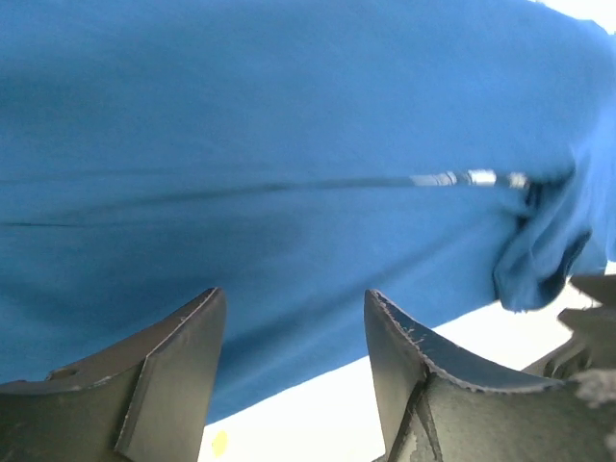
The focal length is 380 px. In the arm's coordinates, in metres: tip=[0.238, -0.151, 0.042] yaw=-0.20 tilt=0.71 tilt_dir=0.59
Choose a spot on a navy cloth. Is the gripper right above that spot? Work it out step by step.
Navy cloth: pixel (155, 115)
Going straight down, the gripper lands at: (259, 266)
Gap right in the image ≈ -0.038 m
Gap up in the image ≈ 0.068 m
Image right, in the arm's axes = (cos(yaw), sin(yaw)) = (cos(-0.20), sin(-0.20)) = (0.980, -0.199)
Image up, in the arm's axes = (-sin(yaw), cos(yaw)) = (0.199, 0.980)
Move = gap right * image right + gap up * image up = -0.038 * (0.980, -0.199) + 0.068 * (0.199, 0.980) = (-0.024, 0.074) m
New position = tip + move = (0.238, -0.151) + (-0.024, 0.074) = (0.214, -0.077) m
Length of the move = sqrt((-0.024)^2 + 0.074^2) = 0.078 m
Lined up (within 0.02 m)? 0.078 >= 0.02, so no
